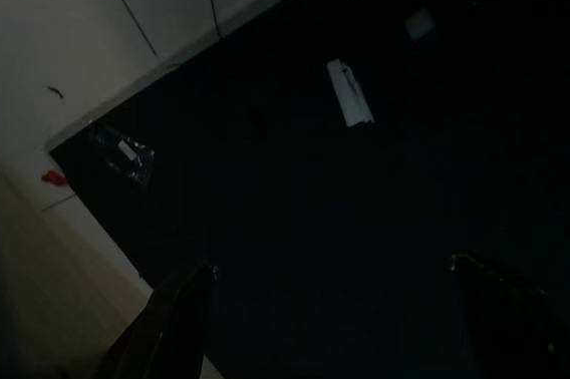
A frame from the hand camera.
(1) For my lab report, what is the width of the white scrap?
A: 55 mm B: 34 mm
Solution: B
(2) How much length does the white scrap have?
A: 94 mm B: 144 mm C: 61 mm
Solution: A
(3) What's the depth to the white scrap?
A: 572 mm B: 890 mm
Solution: A
